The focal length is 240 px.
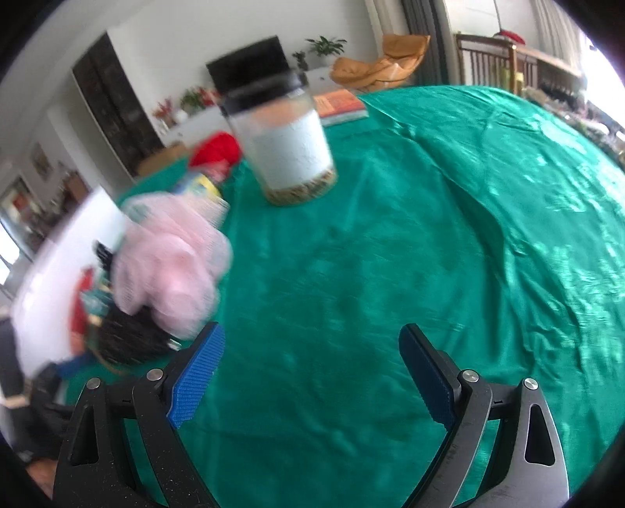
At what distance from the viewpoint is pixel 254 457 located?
10.1 cm

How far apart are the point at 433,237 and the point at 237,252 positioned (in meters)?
0.166

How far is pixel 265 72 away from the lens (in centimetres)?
208.0

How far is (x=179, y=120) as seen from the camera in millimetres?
2303

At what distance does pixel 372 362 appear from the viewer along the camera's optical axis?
12.2 cm

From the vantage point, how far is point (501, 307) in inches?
4.39

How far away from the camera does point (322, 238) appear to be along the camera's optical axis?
19.5 centimetres

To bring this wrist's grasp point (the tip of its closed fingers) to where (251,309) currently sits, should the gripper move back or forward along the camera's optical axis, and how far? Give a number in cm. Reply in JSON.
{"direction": "forward", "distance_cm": 4.1}

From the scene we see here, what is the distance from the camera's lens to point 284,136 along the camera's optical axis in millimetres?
183

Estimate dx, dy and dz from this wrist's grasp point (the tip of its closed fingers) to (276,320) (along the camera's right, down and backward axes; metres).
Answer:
(-0.023, 0.005, -0.029)

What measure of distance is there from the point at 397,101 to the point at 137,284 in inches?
19.64

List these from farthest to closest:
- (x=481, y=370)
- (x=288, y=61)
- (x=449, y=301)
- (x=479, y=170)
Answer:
1. (x=288, y=61)
2. (x=479, y=170)
3. (x=449, y=301)
4. (x=481, y=370)

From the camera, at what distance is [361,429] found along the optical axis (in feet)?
0.327

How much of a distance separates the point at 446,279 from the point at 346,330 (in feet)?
0.239

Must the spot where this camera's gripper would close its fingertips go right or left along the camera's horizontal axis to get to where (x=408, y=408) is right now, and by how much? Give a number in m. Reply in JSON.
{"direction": "right", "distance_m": 0.050}

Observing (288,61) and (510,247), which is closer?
(510,247)

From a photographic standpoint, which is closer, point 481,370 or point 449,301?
point 481,370

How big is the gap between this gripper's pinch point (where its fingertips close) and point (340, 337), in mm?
22

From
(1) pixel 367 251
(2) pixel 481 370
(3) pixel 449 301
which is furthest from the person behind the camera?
(1) pixel 367 251

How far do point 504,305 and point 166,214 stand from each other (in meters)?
0.230

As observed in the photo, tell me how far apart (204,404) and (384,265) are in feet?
0.511

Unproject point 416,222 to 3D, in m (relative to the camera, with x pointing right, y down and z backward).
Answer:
(0.084, -0.029, -0.176)

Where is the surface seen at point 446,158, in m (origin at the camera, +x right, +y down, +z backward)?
(0.147, -0.108, -0.214)

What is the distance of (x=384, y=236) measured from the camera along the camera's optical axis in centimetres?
17.7

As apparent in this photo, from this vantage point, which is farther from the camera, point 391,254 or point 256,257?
point 256,257

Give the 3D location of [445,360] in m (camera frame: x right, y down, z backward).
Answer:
(0.051, 0.038, -0.075)

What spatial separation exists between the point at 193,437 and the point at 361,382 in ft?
0.385
